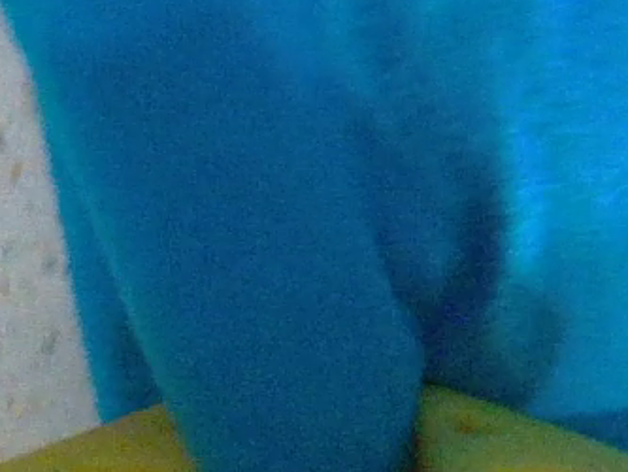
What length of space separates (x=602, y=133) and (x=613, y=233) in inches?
0.51

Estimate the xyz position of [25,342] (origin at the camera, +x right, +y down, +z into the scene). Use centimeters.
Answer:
(-3.7, 1.4, 9.6)

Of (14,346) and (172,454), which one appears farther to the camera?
(14,346)

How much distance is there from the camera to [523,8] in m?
0.09

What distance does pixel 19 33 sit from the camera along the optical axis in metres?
0.09

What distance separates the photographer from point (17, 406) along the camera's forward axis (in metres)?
0.10

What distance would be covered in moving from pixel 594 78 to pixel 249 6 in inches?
1.72

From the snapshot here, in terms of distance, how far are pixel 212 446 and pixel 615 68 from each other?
0.212 feet

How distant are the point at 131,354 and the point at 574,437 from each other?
0.177ft

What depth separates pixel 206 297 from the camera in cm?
8.4

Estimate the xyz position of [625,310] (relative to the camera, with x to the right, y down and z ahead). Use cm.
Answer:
(4.0, 1.0, 9.6)

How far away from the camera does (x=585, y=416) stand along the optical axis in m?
0.10

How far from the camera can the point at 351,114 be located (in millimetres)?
91

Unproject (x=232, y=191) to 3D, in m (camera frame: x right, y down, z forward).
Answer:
(-0.009, -0.005, 0.085)

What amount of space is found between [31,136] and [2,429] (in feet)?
0.12

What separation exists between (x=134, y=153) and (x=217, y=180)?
1.0 centimetres

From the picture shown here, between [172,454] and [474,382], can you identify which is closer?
[172,454]

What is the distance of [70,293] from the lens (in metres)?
0.10

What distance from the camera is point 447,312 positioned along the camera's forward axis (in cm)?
9.5

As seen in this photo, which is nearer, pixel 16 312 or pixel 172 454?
pixel 172 454

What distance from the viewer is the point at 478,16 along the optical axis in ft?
0.29
